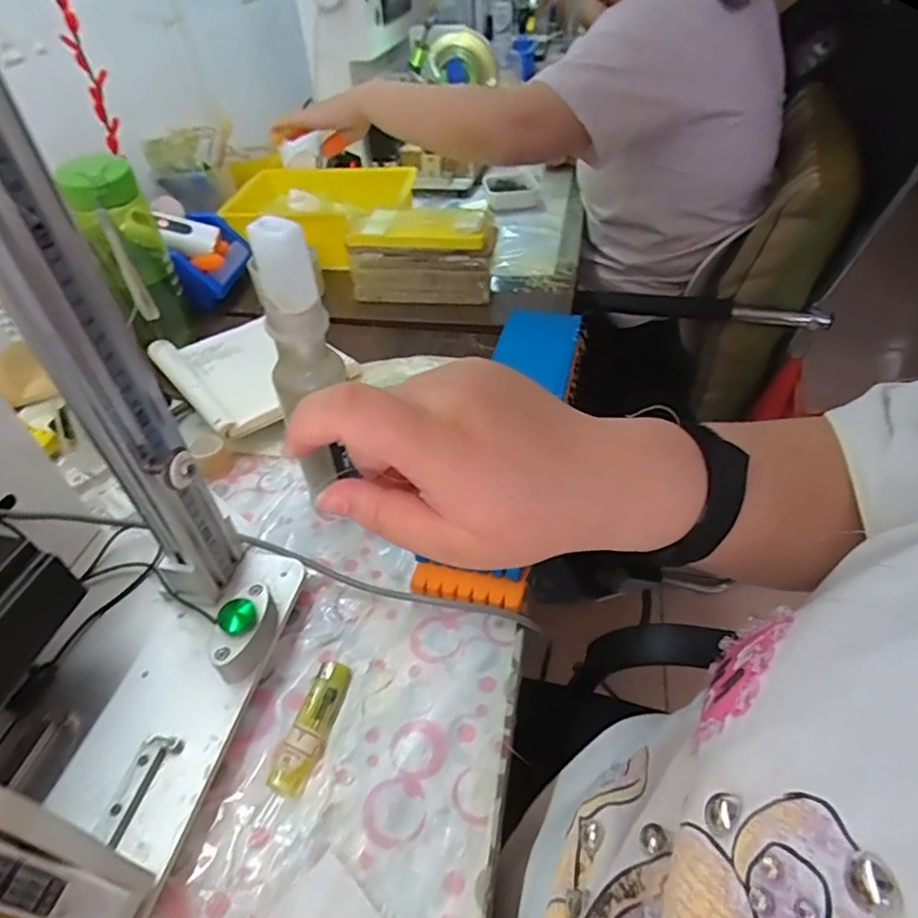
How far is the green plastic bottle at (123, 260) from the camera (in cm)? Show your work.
Endpoints: (83, 154), (179, 345)
Physical size ≈ 21.4 cm
Size in pixels = √((179 - 83)² + (345 - 154)²) = 214 px
Focal length ≈ 580 px
Distance from the camera = focal length · physical size / size in pixels = 580 · 21.4 / 214 = 58.0 cm
